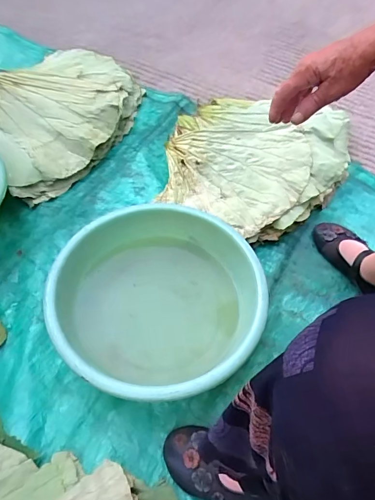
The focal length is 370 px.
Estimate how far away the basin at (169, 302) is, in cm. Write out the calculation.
Edge pixels: (42, 302), (269, 302)
True size: about 37.8 cm
Apparent size = 269 - 42 = 227 px
Distance = focal length * true size / apparent size = 370 * 37.8 / 227 = 61.6 cm
